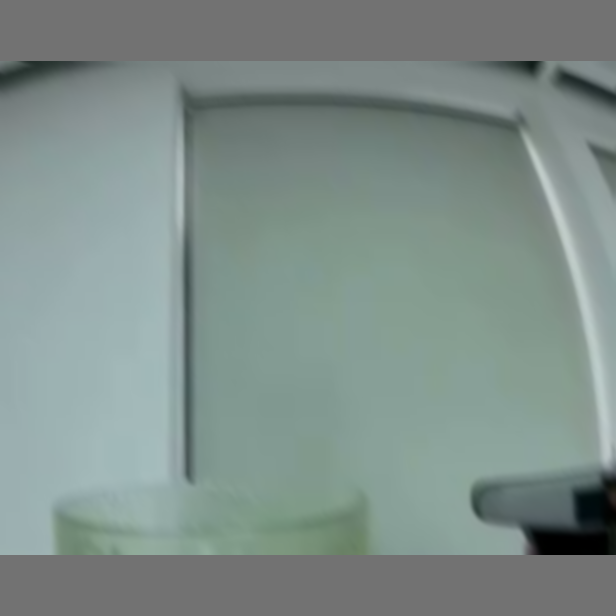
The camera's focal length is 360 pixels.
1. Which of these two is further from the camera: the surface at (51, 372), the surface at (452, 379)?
Looks like the surface at (452, 379).
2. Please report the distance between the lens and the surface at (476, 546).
Approximately 1.25 metres.
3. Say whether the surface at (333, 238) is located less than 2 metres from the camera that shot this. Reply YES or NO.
YES
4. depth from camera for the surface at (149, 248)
That's 1.22 metres.
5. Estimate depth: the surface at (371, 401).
The camera is 1.37 metres from the surface at (371, 401).
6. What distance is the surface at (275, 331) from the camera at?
1.40 metres from the camera.
